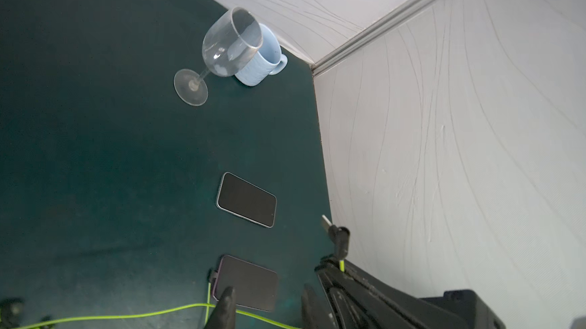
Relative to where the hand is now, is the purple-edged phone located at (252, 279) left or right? The side of the gripper that the purple-edged phone located at (252, 279) is on is the left.
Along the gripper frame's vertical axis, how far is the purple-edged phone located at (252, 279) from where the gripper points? In gripper coordinates, the vertical correction needed to align with the purple-edged phone located at (252, 279) is 290 millimetres down.
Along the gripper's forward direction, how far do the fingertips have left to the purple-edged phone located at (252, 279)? Projected onto the approach axis, the distance from the fingertips to the purple-edged phone located at (252, 279) comes to 248 millimetres.
